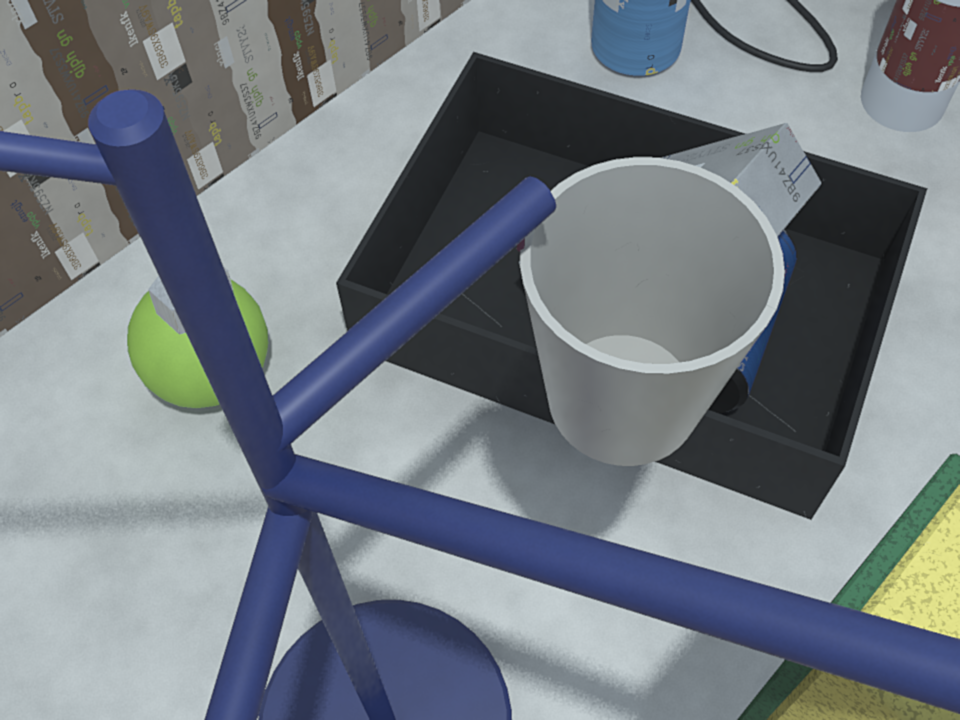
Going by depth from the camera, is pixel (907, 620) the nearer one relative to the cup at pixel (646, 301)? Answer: Yes
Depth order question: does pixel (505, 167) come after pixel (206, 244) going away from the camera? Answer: Yes
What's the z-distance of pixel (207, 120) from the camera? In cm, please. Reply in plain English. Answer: 110.2 centimetres, roughly.
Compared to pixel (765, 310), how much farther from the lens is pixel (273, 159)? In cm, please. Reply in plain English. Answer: Estimated 47.0 centimetres.
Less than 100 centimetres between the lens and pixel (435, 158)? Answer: Yes
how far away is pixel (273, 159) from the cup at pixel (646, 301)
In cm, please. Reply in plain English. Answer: 45.9 centimetres or so.
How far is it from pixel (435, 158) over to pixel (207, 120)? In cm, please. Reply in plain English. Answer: About 45.7 centimetres.
